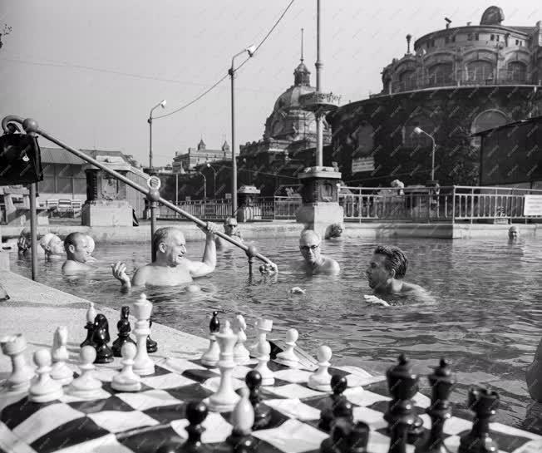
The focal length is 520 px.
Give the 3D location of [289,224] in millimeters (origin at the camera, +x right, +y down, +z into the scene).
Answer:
(685, -91, 18906)

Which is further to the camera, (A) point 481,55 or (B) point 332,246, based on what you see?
(A) point 481,55

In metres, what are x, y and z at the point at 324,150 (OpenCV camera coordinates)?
(6.60, -9.42, 63.56)

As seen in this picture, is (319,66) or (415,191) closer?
(319,66)

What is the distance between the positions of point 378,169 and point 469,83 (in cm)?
1641

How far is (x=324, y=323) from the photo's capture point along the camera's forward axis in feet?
17.1

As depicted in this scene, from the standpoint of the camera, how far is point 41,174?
5023 mm

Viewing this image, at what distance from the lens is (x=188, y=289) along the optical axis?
22.8 feet

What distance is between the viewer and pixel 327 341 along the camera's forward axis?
4.50 meters

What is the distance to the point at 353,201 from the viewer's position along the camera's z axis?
22547 mm

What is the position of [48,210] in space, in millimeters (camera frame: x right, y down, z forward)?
(-12188, -866, 28281)

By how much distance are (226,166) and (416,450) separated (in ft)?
259

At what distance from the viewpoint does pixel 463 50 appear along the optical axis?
205 ft

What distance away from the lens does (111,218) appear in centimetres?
1625

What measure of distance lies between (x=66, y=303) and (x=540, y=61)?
69.6 meters

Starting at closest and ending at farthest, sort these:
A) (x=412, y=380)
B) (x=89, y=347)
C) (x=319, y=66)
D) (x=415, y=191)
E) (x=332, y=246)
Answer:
(x=412, y=380)
(x=89, y=347)
(x=332, y=246)
(x=319, y=66)
(x=415, y=191)

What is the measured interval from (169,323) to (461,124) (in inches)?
1977

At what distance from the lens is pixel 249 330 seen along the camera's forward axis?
486cm

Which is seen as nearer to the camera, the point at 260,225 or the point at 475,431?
the point at 475,431

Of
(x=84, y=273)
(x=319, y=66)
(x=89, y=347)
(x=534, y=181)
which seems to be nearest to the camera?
(x=89, y=347)

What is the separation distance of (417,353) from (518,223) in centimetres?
2113

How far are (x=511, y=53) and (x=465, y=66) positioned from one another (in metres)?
5.92

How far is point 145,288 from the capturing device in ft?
22.8
